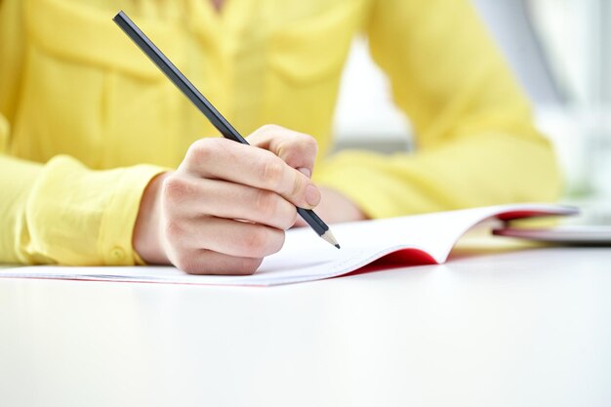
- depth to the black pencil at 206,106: 60.6 cm
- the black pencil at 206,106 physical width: 0.7 cm
